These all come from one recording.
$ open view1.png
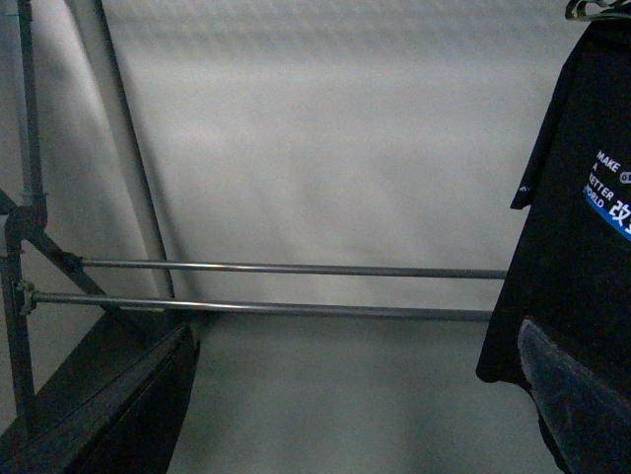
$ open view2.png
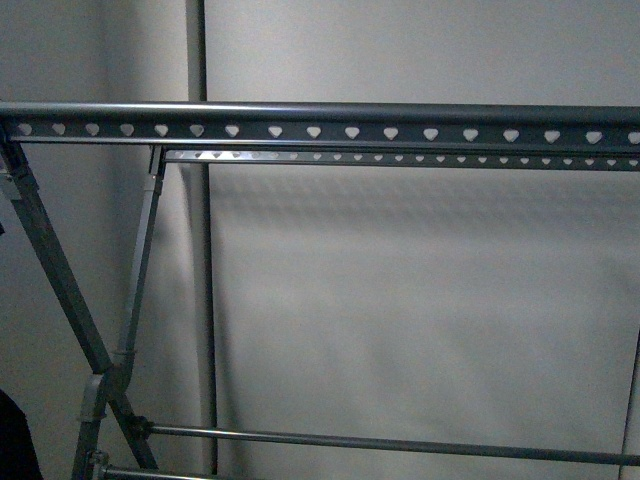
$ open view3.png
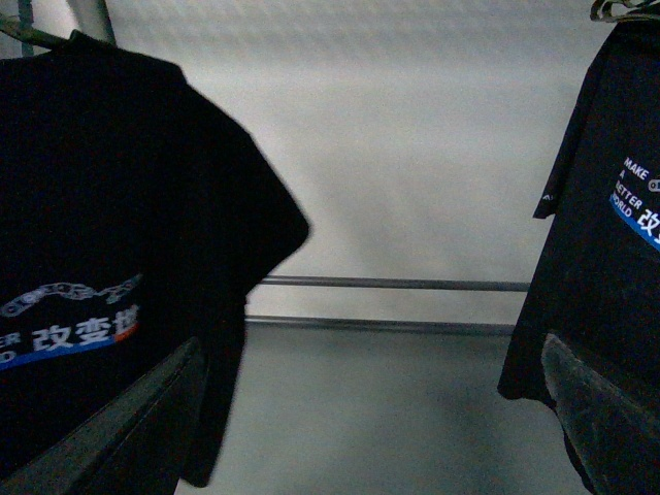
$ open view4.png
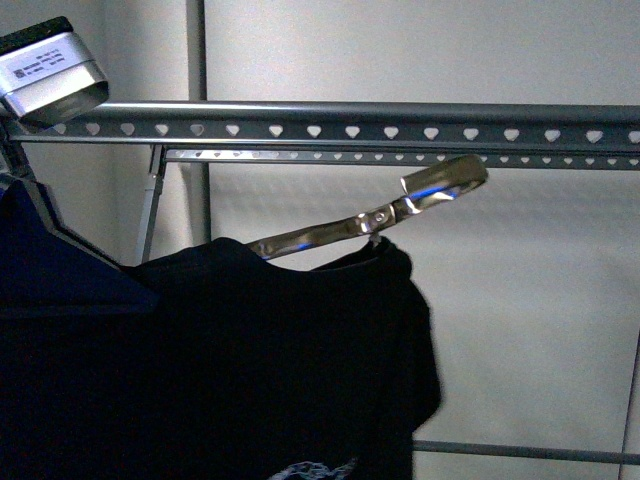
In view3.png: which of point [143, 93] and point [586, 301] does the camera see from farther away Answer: point [586, 301]
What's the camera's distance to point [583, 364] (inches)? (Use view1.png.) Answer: approximately 3.1 inches
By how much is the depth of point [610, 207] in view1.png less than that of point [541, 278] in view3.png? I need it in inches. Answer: 9.0 inches
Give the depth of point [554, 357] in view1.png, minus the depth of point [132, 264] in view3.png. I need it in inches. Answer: -12.3 inches
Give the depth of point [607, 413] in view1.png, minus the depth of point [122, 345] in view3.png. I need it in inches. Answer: -13.8 inches
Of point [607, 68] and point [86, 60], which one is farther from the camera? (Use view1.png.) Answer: point [86, 60]
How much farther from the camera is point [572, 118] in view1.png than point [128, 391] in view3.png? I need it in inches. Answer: 21.4 inches
